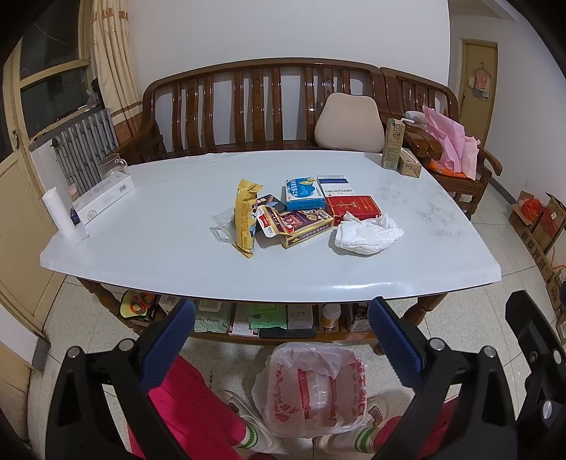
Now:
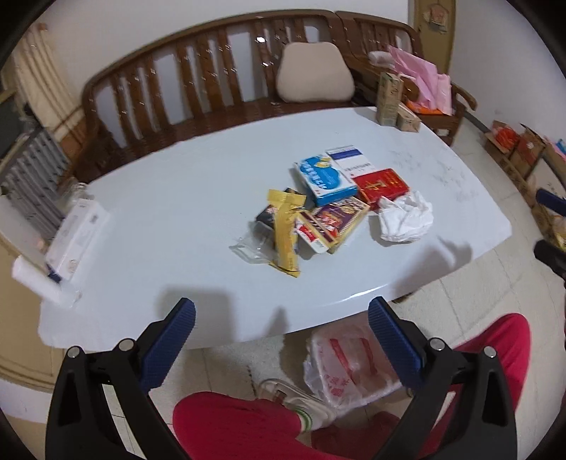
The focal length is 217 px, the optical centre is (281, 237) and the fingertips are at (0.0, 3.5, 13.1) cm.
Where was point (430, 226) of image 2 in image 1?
[388, 243]
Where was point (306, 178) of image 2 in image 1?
[287, 190]
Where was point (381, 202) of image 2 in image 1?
[345, 216]
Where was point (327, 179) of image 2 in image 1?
[302, 191]
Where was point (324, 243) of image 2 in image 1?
[274, 230]
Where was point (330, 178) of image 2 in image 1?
[305, 191]
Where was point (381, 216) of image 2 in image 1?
[339, 226]
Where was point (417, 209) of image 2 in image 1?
[379, 227]
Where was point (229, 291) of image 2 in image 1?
[194, 257]
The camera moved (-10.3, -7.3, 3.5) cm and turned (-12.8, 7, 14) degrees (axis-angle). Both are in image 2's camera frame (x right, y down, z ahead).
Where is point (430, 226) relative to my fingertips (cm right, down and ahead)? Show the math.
Same point in image 1: (388, 243)
Lens distortion: too large to triangulate
Depth: about 25.7 cm
Right of the camera: about 21.4 cm
Down from the camera: about -1.6 cm
Offset = (right, down, depth) - fingertips = (21.4, -1.6, 25.7) - (0.0, 3.5, 13.1) = (21.4, -5.1, 12.6) cm
Between the fingers? no
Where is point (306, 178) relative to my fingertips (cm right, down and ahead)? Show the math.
Same point in image 1: (287, 190)
Lens distortion: small
Without the rotation = (287, 190) rotated by (12.8, -7, -14) degrees = (241, 139)
Disparity in x = 241 - 306 = -65 px
Pixels from centre = 241 - 281 = -40 px
Depth = (focal length * move right - pixels from centre * move ahead) / disparity = (217 * (-10.3) - (-40) * 3.5) / (-65) = (-2235.1 - (-140)) / (-65) = -2095.1 / (-65) = 32.2 cm
Right of the camera: about 3.9 cm
Down from the camera: about -9.1 cm
Offset = (right, down, depth) - fingertips = (3.9, -9.1, 32.2) - (0.0, 3.5, 13.1) = (3.9, -12.6, 19.1) cm
Between the fingers? no
